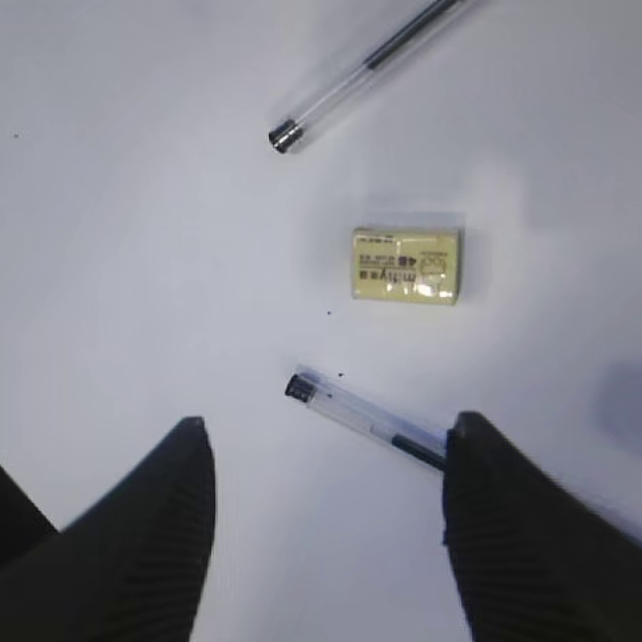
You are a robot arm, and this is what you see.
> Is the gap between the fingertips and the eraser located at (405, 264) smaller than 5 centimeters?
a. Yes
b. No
b
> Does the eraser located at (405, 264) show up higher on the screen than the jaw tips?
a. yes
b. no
a
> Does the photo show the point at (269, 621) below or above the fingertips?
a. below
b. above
a
